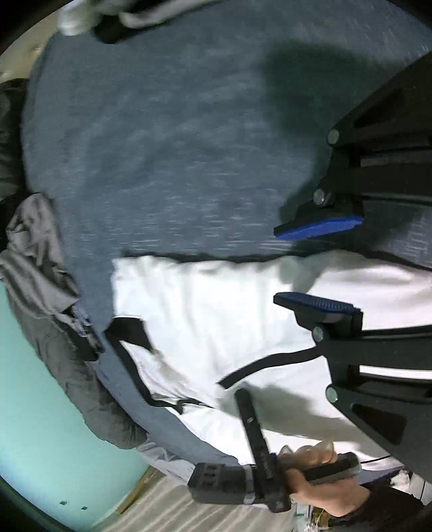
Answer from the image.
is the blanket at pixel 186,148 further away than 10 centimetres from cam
yes
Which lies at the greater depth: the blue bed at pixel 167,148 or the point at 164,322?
the point at 164,322
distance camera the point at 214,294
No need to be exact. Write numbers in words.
seventeen centimetres
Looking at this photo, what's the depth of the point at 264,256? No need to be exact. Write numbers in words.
fifteen centimetres
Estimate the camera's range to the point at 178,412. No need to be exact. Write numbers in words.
thirty-five centimetres
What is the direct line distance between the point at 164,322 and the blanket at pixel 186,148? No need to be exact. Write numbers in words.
nineteen centimetres
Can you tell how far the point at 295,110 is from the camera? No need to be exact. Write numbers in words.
nine centimetres
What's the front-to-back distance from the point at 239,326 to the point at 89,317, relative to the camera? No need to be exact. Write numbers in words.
twenty-two centimetres
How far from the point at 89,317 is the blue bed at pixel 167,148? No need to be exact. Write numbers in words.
forty-four centimetres
